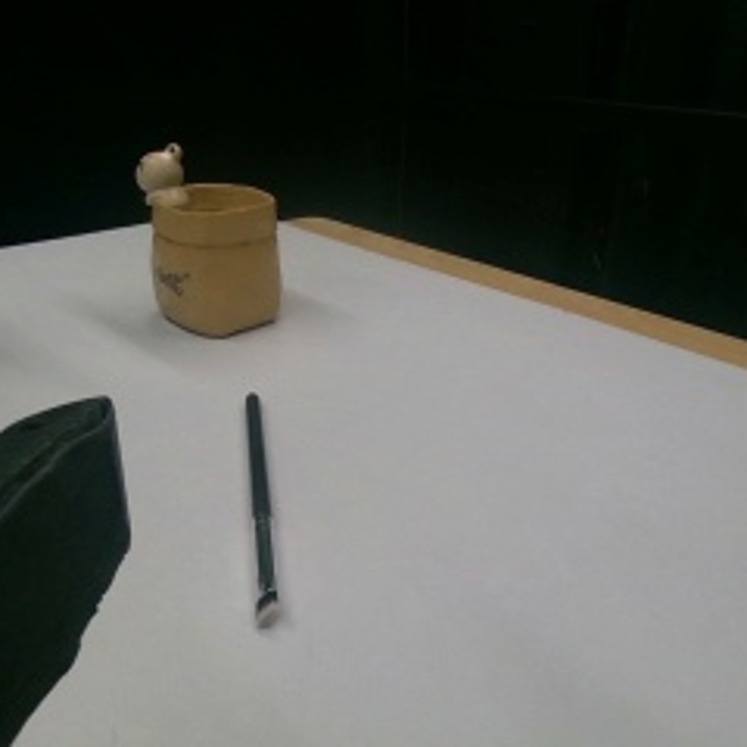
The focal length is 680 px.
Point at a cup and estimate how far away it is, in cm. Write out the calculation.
Location: (216, 266)
Edges: (154, 259), (278, 259)
Size in pixels = 278 - 154 = 124 px
Physical size ≈ 7.3 cm
Distance from the camera = focal length · physical size / size in pixels = 680 · 7.3 / 124 = 40.0 cm
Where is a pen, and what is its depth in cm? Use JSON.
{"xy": [266, 605], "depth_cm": 21.4}
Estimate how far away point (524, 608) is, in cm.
22.2
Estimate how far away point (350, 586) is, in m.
0.229
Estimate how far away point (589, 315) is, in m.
0.519
